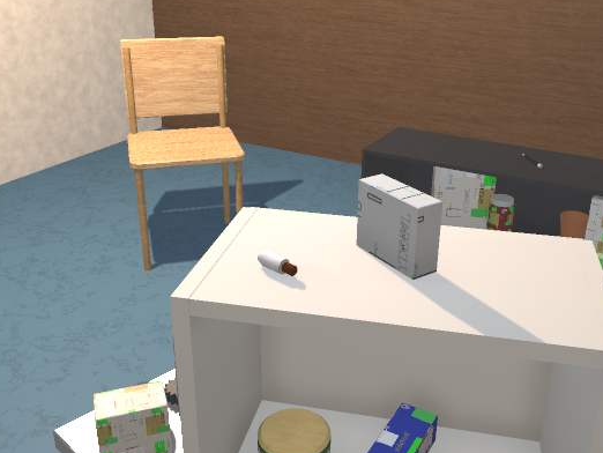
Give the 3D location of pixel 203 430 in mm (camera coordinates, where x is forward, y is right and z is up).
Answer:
(675, -96, -201)

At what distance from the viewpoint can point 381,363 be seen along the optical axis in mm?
827

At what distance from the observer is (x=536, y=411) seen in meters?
0.804

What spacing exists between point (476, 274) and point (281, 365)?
0.324 meters

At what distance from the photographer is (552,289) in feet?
2.005

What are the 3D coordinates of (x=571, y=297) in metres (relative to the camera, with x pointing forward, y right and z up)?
(0.598, 0.241, -0.064)

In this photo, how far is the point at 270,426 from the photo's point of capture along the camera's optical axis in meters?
0.795

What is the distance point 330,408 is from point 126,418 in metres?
0.257

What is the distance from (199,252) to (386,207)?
2.309 meters

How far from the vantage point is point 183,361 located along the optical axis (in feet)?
2.056

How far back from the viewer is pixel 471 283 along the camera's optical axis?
2.038ft

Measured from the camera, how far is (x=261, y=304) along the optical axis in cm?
58.9

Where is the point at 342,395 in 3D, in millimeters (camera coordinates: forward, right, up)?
(860, 52, -214)

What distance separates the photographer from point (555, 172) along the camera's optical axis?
1.709m

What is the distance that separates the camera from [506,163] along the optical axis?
5.816 feet
